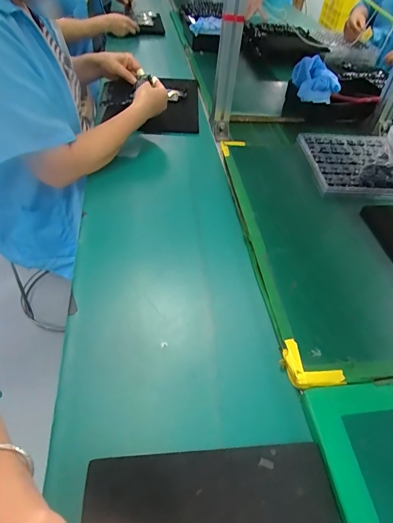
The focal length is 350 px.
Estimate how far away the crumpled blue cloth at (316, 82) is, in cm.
93.0
